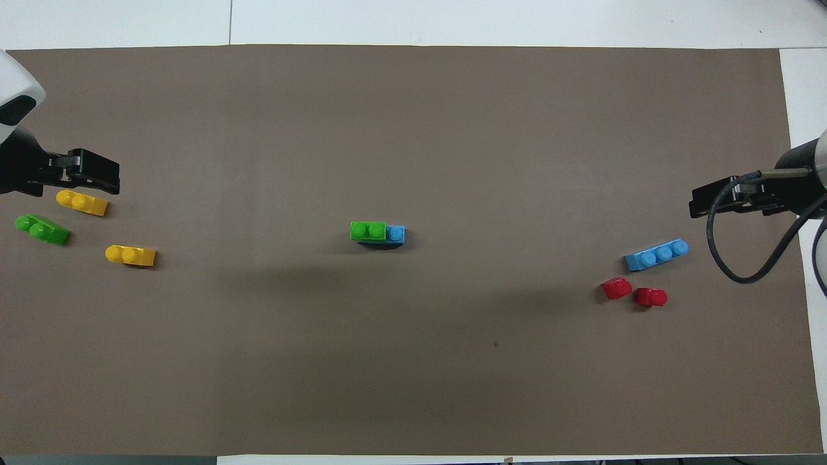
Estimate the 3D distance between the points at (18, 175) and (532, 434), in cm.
83.0
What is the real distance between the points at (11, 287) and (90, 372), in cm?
23.0
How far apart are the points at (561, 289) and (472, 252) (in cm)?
18.3
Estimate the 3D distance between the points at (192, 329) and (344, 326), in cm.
28.5
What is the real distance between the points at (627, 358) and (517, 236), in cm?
30.9
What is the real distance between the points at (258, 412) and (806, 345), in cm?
103.1
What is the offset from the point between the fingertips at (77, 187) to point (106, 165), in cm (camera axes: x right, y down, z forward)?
7.8, -1.9, -5.9
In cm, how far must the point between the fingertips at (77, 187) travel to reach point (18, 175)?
13.4
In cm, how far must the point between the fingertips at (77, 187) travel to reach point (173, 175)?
33.5
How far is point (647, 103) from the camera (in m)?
0.89
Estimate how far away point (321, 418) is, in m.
0.82
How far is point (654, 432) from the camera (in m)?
0.81
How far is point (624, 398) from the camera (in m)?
0.82
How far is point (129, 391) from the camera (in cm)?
81.6
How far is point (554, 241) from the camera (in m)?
0.85
